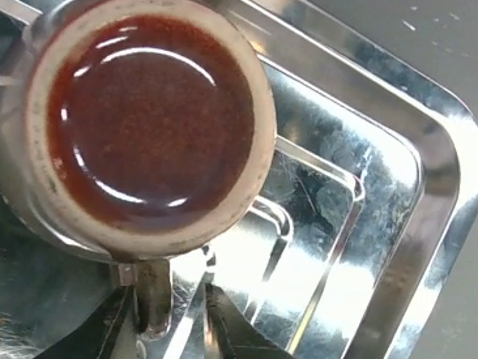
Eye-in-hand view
(1) Would it be wrong to say the mug at column 146, row 116 is in the left half of the picture?
Solution: no
(2) If the left and right halves of the photo were swapped, would the part of the steel tray at column 392, row 221 end up in the right half?
Solution: no
(3) If the camera had to dodge the handle at column 152, row 290, which way should it dodge, right or left?
Solution: right
